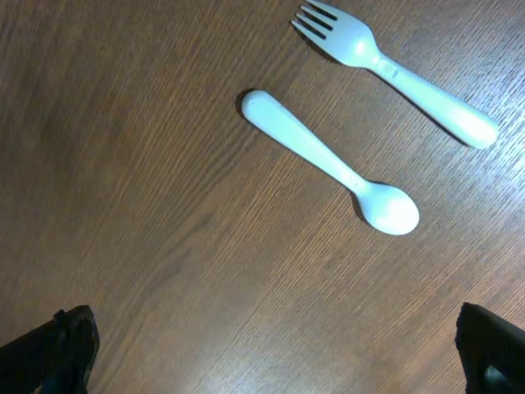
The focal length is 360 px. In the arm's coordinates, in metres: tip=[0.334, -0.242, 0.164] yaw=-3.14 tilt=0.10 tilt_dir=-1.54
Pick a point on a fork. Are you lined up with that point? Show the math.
Fork: pixel (342, 36)
Spot straight below the gripper: (270, 166)
Error right in the image ~ 0.044 m
Error up in the image ~ 0.086 m
Image right, in the arm's axes = (cos(yaw), sin(yaw)) = (cos(-3.14), sin(-3.14)) = (-1.000, -0.002)
Image up, in the arm's axes = (-sin(yaw), cos(yaw)) = (0.002, -1.000)
Move = error right * image right + error up * image up = 0.044 * (-1.000, -0.002) + 0.086 * (0.002, -1.000) = (-0.044, -0.086) m
New position = tip + move = (0.334, -0.242) + (-0.044, -0.086) = (0.290, -0.328) m
Length of the move = sqrt((-0.044)**2 + (-0.086)**2) = 0.097 m
Lined up (within 0.02 m)? 0.097 >= 0.02, so no
